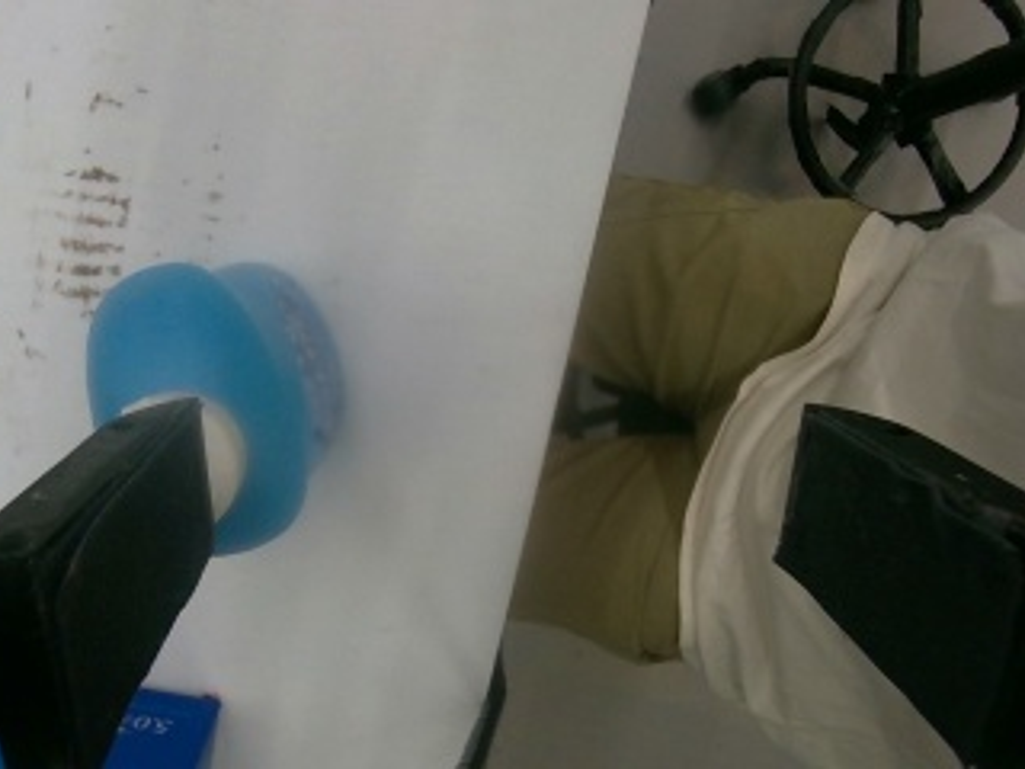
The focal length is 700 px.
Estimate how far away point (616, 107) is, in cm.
33.7
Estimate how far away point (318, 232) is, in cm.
33.8
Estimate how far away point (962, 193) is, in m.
0.888
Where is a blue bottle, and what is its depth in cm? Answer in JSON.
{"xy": [216, 338], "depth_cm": 18.3}
